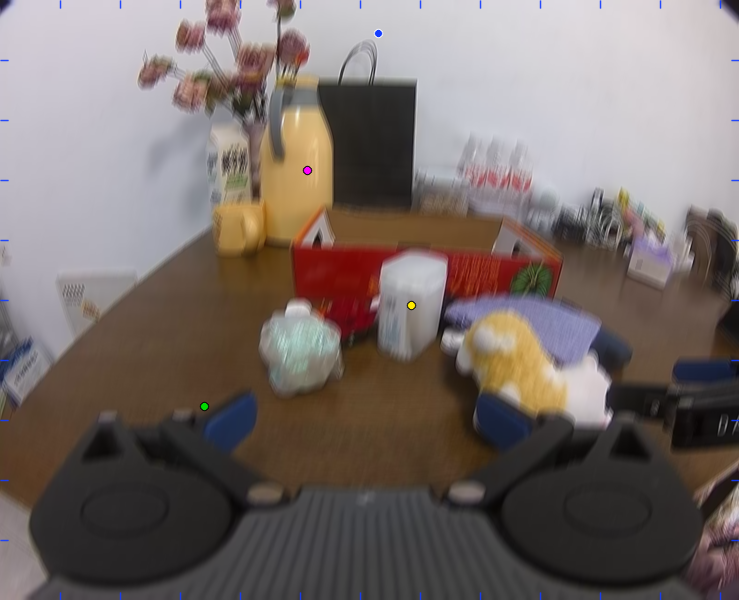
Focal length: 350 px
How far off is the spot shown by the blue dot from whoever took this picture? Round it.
25 inches.
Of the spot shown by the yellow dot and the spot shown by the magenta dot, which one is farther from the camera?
The spot shown by the magenta dot.
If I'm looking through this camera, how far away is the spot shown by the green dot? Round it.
10 inches.
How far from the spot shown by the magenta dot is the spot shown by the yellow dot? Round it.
16 inches.
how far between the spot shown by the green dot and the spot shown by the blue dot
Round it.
34 inches.
